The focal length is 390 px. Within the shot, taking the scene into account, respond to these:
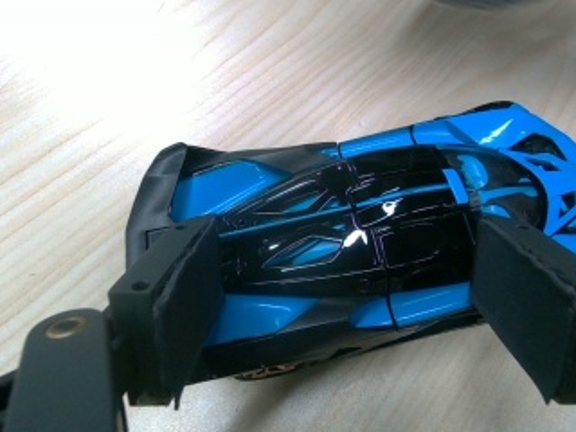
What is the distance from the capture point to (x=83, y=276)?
0.457 feet

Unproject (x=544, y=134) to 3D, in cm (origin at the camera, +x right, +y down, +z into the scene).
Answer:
(8.3, -2.7, 12.1)

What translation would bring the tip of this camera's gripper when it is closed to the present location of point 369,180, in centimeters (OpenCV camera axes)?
(0.8, -1.8, 0.0)

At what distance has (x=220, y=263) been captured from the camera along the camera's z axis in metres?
0.093

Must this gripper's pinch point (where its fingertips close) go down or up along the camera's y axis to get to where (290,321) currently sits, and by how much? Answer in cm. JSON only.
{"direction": "down", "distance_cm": 1.9}

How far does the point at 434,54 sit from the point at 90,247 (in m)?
0.169

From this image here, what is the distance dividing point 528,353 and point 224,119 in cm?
14.1

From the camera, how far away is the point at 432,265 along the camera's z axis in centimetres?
10.3

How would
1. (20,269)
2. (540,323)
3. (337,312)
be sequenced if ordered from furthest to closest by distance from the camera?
(20,269) → (337,312) → (540,323)

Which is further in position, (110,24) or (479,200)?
(110,24)

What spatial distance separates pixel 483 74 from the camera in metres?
0.172

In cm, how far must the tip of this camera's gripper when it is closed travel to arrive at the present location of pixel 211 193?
4.1

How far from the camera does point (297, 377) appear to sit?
11.7 cm

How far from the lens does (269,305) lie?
102mm

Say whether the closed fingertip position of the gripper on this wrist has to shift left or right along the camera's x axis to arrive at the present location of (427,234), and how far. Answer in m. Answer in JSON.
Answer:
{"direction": "right", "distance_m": 0.022}

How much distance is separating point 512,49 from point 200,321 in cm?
18.7

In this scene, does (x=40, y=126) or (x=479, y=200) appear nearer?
(x=479, y=200)

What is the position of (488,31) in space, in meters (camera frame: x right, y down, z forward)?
(0.099, -0.091, 0.186)

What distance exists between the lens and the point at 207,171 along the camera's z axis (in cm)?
12.1

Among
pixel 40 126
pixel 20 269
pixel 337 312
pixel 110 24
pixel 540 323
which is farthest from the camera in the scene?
pixel 110 24

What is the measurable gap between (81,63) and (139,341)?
0.578ft

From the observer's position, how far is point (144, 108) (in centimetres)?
17.6

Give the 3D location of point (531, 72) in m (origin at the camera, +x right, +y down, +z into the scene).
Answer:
(0.111, -0.065, 0.171)

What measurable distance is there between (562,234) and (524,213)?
0.038ft

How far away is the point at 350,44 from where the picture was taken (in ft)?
0.617

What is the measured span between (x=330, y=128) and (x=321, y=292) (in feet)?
0.274

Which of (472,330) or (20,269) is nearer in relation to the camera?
(472,330)
